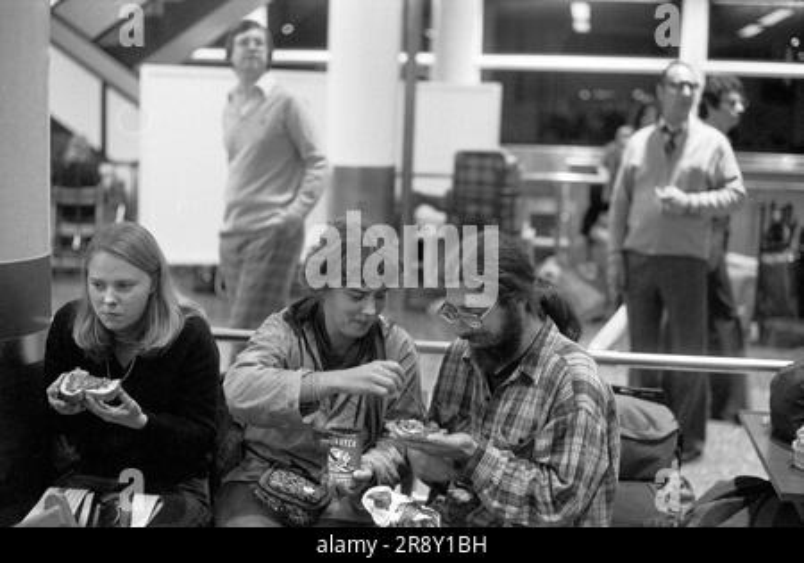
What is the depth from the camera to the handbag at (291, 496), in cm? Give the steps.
Edge pixels: (256, 481), (322, 513)
Real size parallel to the image plane ≈ 16.5 cm
Size in the image = √((322 − 256)² + (513 − 481)²) = 73 px
Focal length ≈ 1140 px
Distance from the camera = focal length × real size / size in the image = 1140 × 16.5 / 73 = 257.7 cm
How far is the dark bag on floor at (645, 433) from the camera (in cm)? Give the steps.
Edge pixels: (643, 390), (649, 481)
Real size parallel to the image plane ≈ 23.2 cm
Size in the image = √((649 − 643)² + (481 − 390)²) = 91 px
Distance from the camera = focal length × real size / size in the image = 1140 × 23.2 / 91 = 290.6 cm
